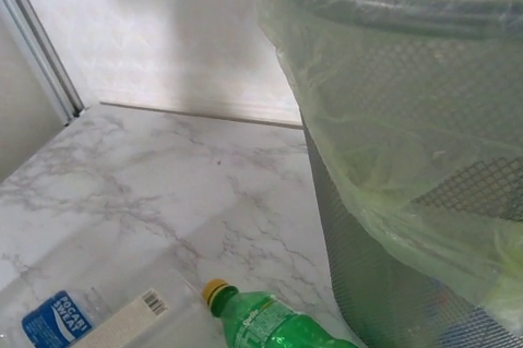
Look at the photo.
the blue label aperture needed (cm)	4.7
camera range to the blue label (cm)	36.8
